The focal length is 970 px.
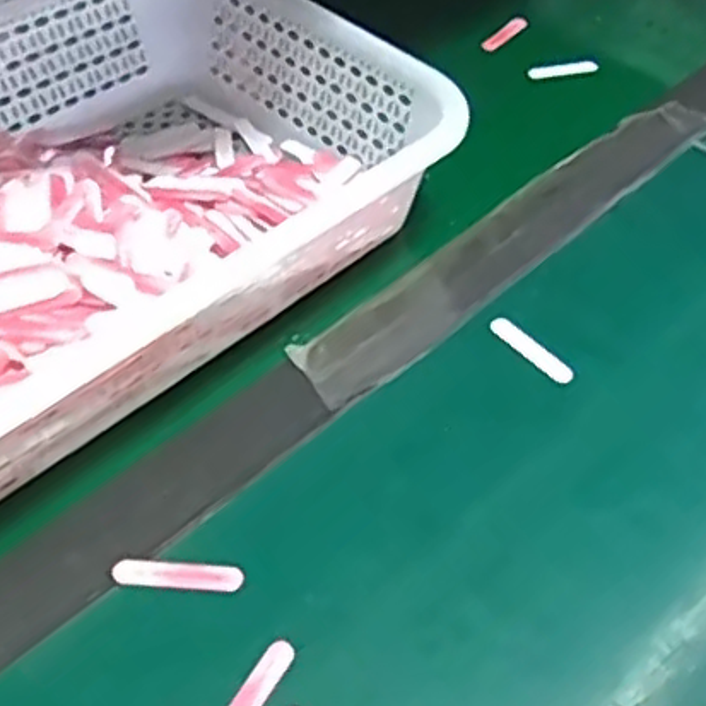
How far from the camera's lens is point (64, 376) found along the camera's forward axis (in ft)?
1.360

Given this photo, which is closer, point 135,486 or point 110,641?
point 110,641

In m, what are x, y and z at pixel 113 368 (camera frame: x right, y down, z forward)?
(-0.100, 0.006, 0.423)

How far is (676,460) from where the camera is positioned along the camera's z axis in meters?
0.450

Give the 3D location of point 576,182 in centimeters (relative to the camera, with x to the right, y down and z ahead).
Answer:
(13.7, -10.5, 58.3)

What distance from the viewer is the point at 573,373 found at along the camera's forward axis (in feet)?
1.570

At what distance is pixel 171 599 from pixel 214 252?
169 millimetres

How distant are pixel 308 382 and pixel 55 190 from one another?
0.152 metres

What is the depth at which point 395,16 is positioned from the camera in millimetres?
1056

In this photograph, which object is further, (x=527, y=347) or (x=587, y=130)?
(x=587, y=130)

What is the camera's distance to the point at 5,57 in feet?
1.893

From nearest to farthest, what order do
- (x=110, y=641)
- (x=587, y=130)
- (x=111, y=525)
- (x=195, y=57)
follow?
1. (x=110, y=641)
2. (x=111, y=525)
3. (x=195, y=57)
4. (x=587, y=130)

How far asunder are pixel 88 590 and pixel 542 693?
0.185 meters

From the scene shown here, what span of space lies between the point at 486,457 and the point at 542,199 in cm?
18.8

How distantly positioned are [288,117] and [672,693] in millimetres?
398

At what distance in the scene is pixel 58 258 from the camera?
0.444 m

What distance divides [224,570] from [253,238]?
182 millimetres

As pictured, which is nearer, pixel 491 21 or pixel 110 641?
pixel 110 641

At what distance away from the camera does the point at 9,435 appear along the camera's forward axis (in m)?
0.398

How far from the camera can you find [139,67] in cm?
62.3

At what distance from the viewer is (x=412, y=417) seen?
18.06 inches

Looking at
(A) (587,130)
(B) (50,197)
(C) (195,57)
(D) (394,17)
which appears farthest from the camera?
(D) (394,17)

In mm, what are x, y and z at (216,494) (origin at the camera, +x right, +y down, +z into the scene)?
(-59, 62, 432)
